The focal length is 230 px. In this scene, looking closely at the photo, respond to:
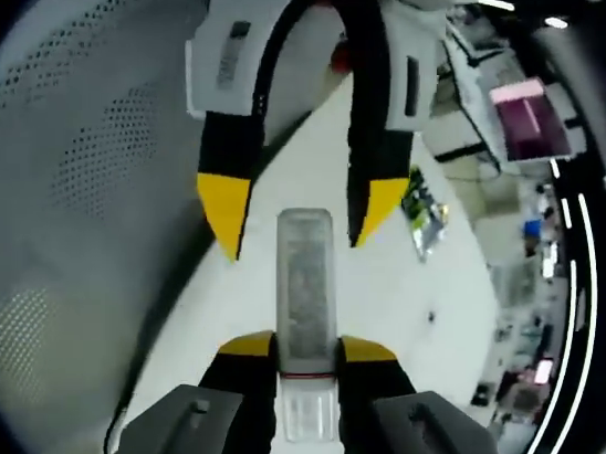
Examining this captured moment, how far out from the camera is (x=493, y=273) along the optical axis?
1.447 metres

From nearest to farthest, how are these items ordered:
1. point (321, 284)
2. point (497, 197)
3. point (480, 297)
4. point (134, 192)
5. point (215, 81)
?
point (215, 81)
point (321, 284)
point (134, 192)
point (480, 297)
point (497, 197)

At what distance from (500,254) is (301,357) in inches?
105.30

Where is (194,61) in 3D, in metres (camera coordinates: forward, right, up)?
(0.056, -0.036, 0.054)

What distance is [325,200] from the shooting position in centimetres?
27.0

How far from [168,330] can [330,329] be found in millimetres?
150

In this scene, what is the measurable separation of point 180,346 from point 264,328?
8.4cm

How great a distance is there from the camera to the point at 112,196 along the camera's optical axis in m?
0.151

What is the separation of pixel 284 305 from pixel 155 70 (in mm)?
261

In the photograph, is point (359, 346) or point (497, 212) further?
point (497, 212)

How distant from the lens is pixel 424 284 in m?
0.371

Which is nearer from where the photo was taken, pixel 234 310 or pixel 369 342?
pixel 369 342

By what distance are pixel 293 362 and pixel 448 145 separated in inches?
87.84

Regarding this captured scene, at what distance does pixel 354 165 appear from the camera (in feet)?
0.320

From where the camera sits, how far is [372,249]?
30.3 cm

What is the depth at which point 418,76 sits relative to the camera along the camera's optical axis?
0.234 ft

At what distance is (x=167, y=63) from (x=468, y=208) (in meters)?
3.050

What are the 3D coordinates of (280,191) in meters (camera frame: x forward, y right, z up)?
(0.239, -0.023, 0.036)

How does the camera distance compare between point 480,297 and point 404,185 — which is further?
point 480,297

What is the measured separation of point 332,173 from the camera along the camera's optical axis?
11.02 inches

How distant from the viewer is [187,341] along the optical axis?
0.562 ft

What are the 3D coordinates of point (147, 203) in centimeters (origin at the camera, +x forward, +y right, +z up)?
(17.2, -13.6, 2.0)

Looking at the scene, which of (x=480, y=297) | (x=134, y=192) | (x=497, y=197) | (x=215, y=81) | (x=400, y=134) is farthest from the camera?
(x=497, y=197)
